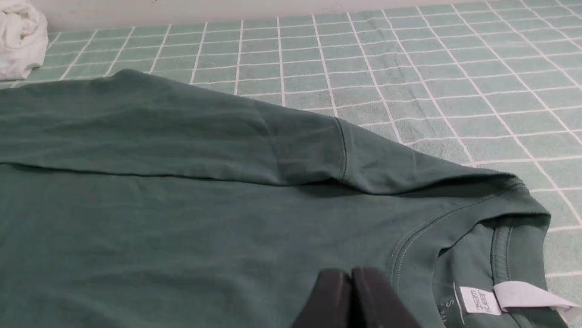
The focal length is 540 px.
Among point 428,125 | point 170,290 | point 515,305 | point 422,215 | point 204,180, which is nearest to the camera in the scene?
point 515,305

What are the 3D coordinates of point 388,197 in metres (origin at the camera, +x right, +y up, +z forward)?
(0.072, -0.025, 0.397)

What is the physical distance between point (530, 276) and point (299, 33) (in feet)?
1.632

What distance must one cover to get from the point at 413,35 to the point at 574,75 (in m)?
0.209

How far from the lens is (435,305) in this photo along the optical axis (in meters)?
0.304

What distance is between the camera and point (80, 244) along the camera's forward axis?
38.0cm

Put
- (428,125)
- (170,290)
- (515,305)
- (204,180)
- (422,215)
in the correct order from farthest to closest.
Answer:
1. (428,125)
2. (204,180)
3. (422,215)
4. (170,290)
5. (515,305)

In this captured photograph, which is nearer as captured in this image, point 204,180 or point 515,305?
point 515,305

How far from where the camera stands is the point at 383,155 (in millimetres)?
421

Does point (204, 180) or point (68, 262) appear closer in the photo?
point (68, 262)

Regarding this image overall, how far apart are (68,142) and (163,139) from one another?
0.083 meters

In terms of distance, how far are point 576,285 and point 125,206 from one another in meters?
0.313

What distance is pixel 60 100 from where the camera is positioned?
57.5cm

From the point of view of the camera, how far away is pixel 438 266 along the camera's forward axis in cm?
33.0

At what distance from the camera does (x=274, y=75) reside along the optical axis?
612 mm

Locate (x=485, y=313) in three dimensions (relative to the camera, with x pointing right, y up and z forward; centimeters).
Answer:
(10.6, -8.2, 28.8)

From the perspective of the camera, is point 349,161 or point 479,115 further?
point 479,115

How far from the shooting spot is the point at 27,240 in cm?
38.8

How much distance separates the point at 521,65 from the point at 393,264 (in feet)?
1.187

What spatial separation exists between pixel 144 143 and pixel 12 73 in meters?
0.263

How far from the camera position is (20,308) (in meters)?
0.333

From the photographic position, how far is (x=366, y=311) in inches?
3.66

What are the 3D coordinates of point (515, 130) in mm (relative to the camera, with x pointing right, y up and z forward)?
(199, 29, 467)
